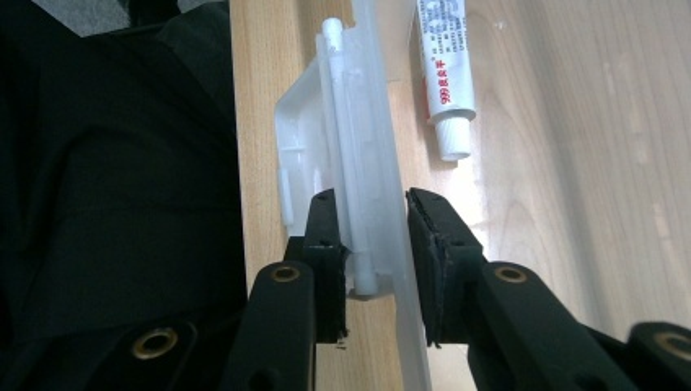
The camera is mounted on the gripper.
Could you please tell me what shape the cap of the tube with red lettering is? The cap is roughly cylindrical, with a ridged side.
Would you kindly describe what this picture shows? A black gripper has its jaws on either side of a translucent white object over a light wood-look table, with a white tube with red lettering lying nearby and dark clothing visible on the left.
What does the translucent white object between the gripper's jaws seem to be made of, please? Translucent plastic
Is the camera closer to the surface at (x=207, y=328) than to the spot at pixel (x=444, y=74)? Write 1 for yes and 0 for no. 1
How far away does the surface at (x=352, y=237) sit from the point where this was shot? 3 in.
